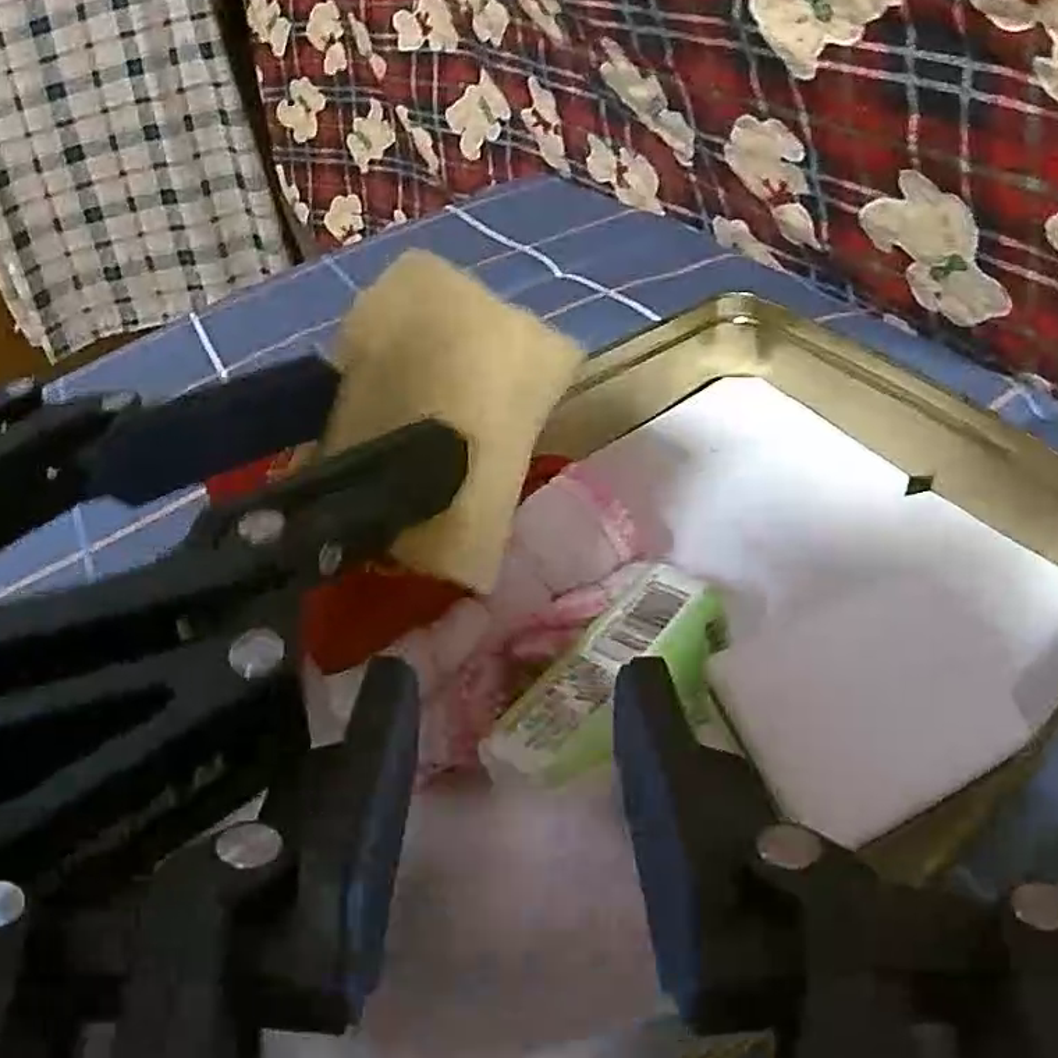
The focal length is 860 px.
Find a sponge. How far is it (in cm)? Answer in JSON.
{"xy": [426, 348], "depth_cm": 16.5}
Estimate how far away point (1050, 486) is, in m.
0.234
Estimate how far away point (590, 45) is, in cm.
45.1
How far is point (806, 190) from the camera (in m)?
0.369
